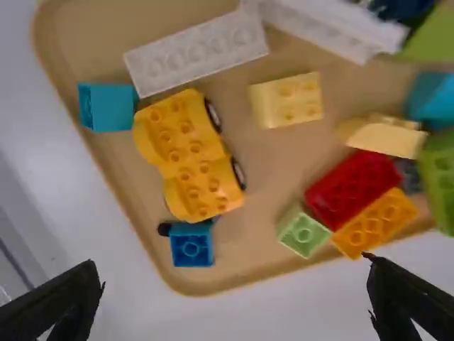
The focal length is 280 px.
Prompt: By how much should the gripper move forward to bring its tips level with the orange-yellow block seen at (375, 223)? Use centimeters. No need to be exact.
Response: approximately 10 cm

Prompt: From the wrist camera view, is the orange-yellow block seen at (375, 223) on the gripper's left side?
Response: no

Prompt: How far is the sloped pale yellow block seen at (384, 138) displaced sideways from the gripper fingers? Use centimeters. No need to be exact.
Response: right: 10 cm

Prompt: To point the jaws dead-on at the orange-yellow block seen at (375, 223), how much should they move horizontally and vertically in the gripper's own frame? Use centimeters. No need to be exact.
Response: right: 11 cm; down: 6 cm

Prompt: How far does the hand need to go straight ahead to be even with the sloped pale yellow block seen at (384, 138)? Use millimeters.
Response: approximately 104 mm

